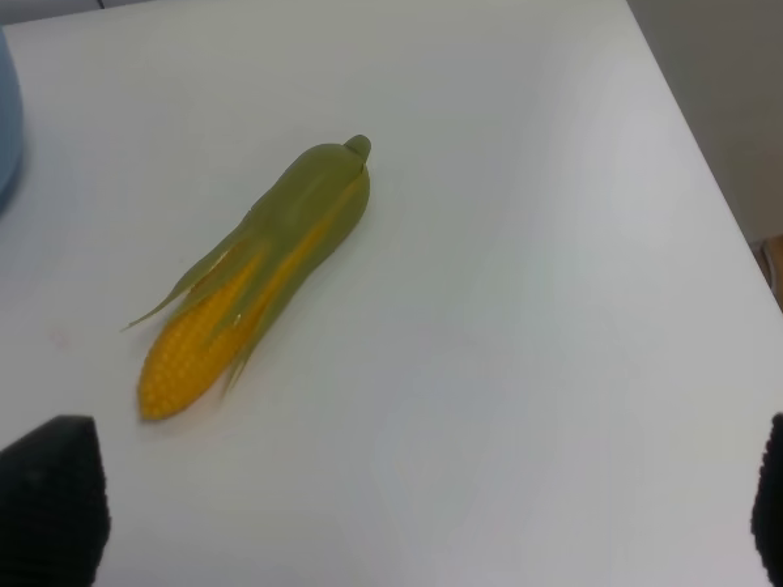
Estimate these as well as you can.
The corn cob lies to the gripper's left.
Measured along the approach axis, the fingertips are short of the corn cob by 27.7 cm.
